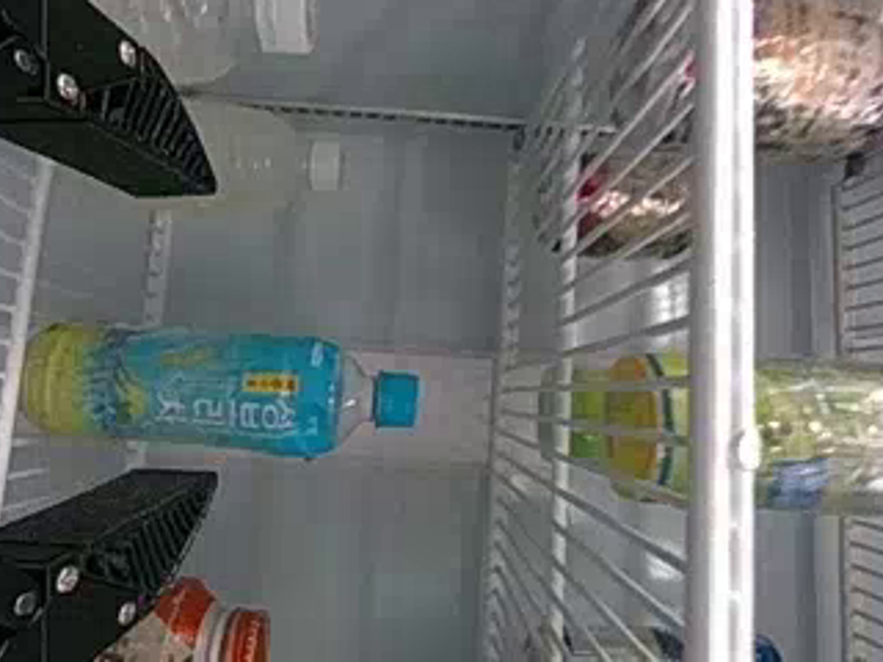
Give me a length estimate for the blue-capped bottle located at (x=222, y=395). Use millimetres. 202 millimetres
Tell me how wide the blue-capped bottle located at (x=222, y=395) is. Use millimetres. 55 millimetres
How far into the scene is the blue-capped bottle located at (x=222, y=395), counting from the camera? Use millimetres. 303 millimetres
